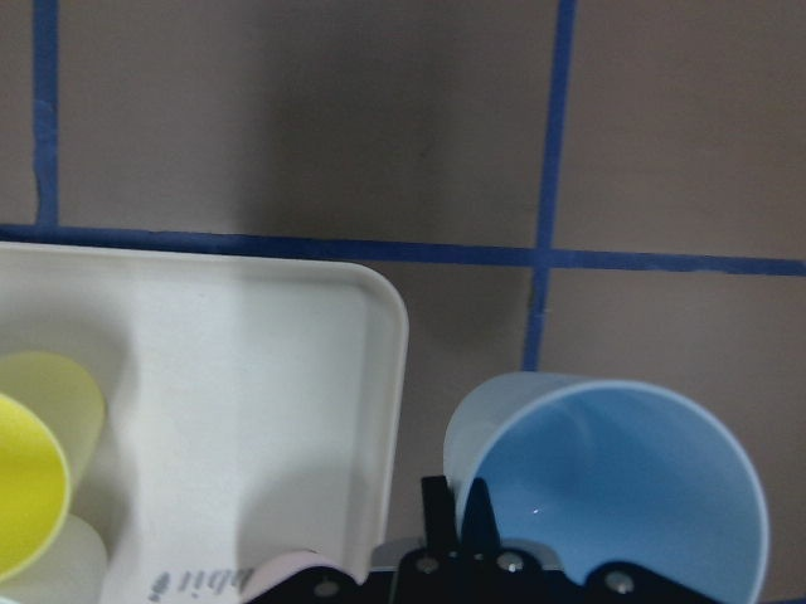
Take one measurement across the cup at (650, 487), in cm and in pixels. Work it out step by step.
Actual size ≈ 8.5 cm
Opposite edges: (443, 460), (764, 502)
Size in pixels = √((764 - 443)² + (502 - 460)²) = 324 px
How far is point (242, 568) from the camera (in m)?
0.30
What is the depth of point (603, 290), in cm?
33.1
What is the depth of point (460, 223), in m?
0.30
